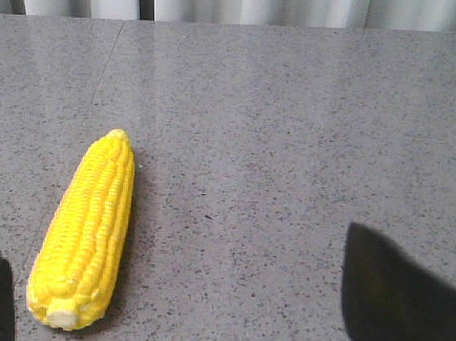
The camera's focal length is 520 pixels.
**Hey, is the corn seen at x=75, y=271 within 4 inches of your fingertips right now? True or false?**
false

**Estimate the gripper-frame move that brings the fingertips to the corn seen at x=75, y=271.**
2.3 inches to the left / 3.9 inches down / 5.8 inches forward

